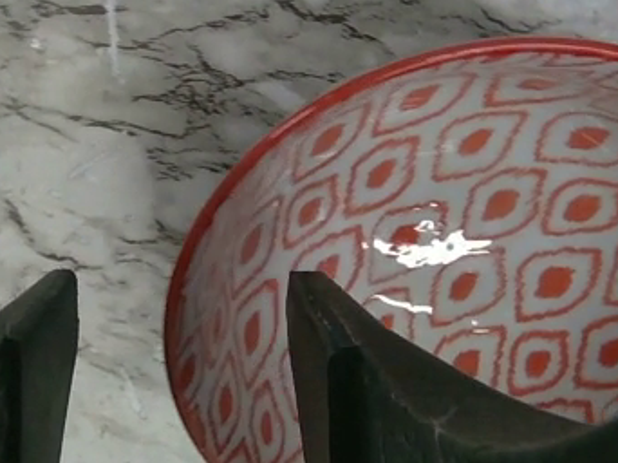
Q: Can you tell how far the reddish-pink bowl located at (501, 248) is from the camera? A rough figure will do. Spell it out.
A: eighteen centimetres
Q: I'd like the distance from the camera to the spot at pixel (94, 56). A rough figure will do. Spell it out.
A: sixteen centimetres
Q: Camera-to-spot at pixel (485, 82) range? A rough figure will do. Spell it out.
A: fifteen centimetres
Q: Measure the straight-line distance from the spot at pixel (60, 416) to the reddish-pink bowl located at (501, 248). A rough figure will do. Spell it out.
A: eleven centimetres
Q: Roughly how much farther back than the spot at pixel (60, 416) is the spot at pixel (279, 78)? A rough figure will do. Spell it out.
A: four centimetres
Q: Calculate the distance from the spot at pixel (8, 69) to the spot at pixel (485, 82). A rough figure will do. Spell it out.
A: eleven centimetres
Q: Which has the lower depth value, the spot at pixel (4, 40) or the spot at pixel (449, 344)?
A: the spot at pixel (4, 40)
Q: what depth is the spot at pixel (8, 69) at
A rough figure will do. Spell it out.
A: sixteen centimetres
